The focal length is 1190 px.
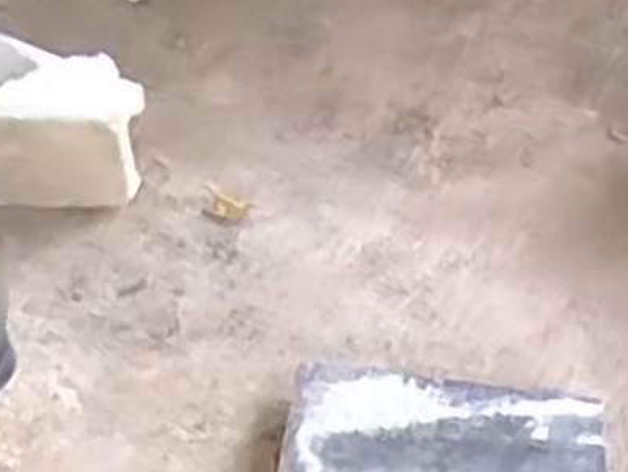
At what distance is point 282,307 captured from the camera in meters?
1.036

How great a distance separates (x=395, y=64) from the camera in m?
1.310

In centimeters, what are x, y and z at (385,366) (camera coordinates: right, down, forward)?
(5.8, 10.6, 96.6)

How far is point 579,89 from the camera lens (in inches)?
51.02

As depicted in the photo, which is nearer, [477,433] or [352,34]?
[477,433]

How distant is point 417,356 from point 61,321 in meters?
0.299

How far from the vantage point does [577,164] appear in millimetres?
1204

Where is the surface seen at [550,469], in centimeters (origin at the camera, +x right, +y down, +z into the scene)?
(17.9, 17.7, 88.8)

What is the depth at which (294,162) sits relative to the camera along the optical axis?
1155mm

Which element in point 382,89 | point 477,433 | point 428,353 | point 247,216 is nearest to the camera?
point 477,433

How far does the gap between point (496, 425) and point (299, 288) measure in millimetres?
231

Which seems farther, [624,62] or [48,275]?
[624,62]

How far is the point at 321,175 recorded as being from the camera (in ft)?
3.736

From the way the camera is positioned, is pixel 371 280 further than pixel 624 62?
No

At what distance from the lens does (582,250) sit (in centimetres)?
110.9

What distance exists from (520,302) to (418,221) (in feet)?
0.429

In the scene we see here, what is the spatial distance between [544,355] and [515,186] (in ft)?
0.708

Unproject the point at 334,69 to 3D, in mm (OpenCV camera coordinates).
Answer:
(22, -172, 1234)

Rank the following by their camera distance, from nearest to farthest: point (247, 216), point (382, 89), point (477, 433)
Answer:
point (477, 433)
point (247, 216)
point (382, 89)

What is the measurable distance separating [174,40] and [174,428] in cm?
51.2

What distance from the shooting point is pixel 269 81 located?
1.245m

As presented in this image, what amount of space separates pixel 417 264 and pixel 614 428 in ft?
0.804

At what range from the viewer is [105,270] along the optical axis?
3.464ft
